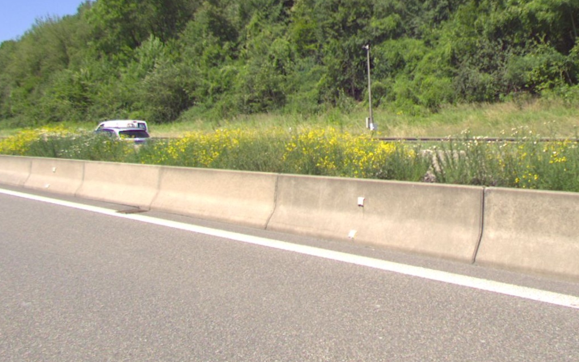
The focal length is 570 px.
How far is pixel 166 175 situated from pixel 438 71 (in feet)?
109

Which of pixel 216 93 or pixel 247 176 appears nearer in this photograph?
pixel 247 176

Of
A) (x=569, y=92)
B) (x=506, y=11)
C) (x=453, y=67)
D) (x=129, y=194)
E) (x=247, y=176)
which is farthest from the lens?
(x=453, y=67)

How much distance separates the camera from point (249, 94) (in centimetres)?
5223

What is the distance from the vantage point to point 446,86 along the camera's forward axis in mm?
36645

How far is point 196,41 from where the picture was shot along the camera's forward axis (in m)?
74.4

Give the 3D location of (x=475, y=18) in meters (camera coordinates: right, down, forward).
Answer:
(12.23, -10.41, 35.48)

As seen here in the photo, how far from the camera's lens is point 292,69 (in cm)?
5418

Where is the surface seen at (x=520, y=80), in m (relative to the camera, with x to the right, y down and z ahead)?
(13.59, -5.68, 31.68)

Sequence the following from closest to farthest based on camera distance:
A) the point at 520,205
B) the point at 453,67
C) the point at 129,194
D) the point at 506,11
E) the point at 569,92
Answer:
the point at 520,205, the point at 129,194, the point at 569,92, the point at 506,11, the point at 453,67

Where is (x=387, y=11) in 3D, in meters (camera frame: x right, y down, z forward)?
(7.97, -13.41, 44.52)

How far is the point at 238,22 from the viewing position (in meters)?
67.4

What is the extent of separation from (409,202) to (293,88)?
4463cm

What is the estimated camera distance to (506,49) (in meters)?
34.8

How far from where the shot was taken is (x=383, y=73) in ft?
141

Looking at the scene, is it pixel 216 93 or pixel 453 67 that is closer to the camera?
pixel 453 67

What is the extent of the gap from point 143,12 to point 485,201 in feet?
260

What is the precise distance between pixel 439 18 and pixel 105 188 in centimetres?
3659

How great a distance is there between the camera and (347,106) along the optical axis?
1706 inches

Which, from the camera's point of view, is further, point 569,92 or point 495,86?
point 495,86

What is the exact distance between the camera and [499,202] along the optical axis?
19.2ft

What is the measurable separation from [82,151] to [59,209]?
3.84 meters

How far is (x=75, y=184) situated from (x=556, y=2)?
2775 centimetres
